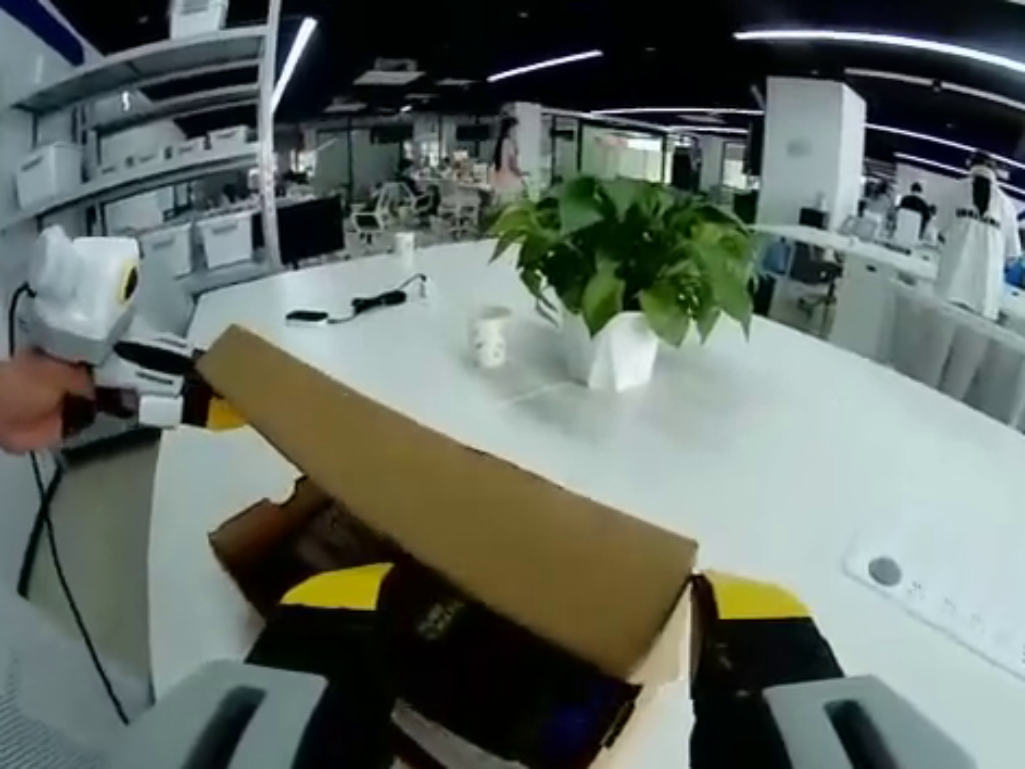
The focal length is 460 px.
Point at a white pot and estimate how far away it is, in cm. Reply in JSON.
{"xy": [615, 361], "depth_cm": 63.1}
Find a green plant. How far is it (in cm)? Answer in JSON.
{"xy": [619, 246], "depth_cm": 54.6}
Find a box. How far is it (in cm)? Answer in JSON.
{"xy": [567, 585], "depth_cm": 9.6}
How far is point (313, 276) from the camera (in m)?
1.277
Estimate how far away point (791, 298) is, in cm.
401.7
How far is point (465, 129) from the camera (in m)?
6.169
